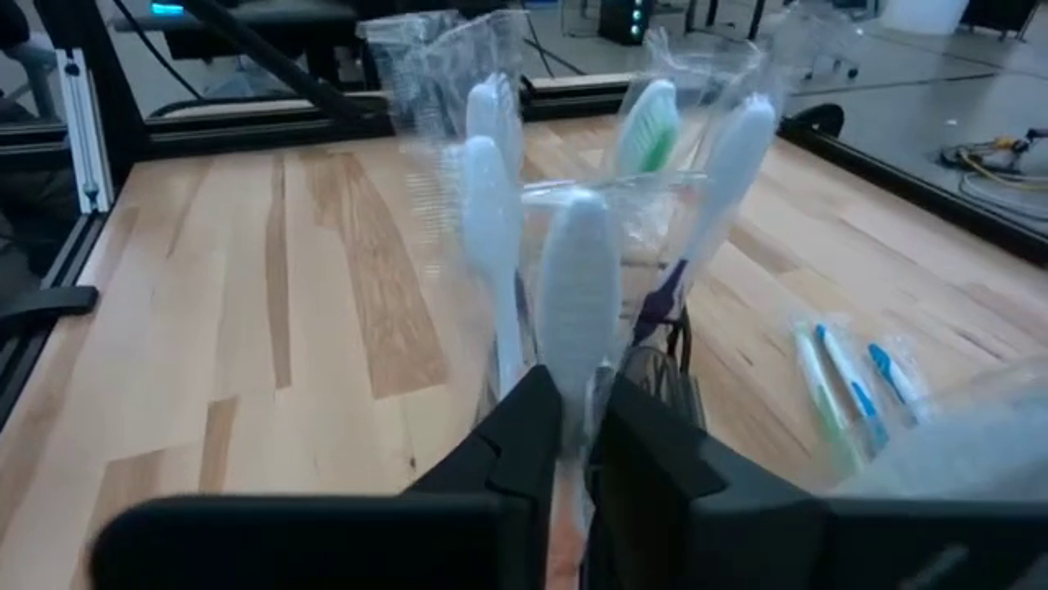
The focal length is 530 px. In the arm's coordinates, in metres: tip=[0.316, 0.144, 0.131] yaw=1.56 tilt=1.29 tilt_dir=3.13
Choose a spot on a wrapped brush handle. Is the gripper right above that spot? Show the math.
Wrapped brush handle: at (577, 295)
Spot straight below the gripper: (576, 387)
Gap right in the picture ≈ -0.002 m
Gap up in the picture ≈ -0.004 m
Picture right, in the arm's axes = (cos(yaw), sin(yaw)) = (cos(1.56), sin(1.56)) = (0.011, 1.000)
Picture up, in the arm's axes = (-sin(yaw), cos(yaw)) = (-1.000, 0.011)
Move = gap right × picture right + gap up × picture up = -0.002 × (0.011, 1.000) + (-0.004) × (-1.000, 0.011) = (0.004, -0.002) m
New position = tip + move = (0.316, 0.144) + (0.004, -0.002) = (0.320, 0.142) m
Length of the move = √(0.004² + (-0.002)²) = 0.004 m
Lined up (within 0.02 m)? 0.004 < 0.02, so yes
